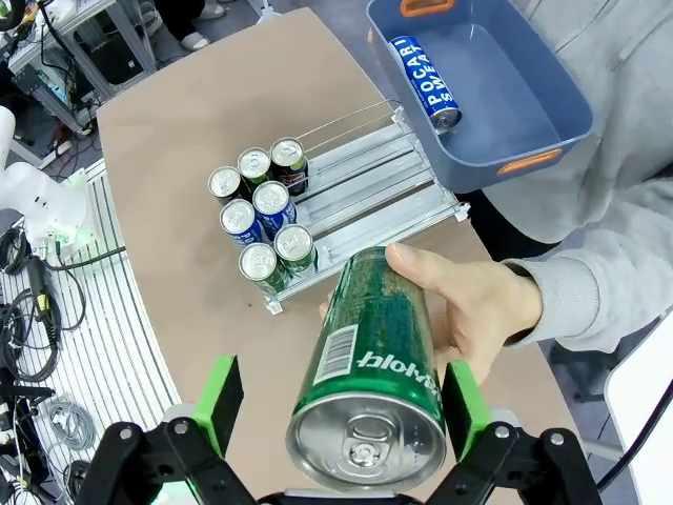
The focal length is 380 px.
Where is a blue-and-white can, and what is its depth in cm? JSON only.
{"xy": [277, 210], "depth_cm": 51.7}
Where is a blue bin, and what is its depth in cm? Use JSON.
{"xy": [527, 113], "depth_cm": 43.0}
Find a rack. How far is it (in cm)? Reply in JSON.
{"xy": [374, 194], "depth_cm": 66.3}
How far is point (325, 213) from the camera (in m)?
0.657
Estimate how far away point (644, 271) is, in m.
0.265
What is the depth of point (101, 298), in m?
0.779
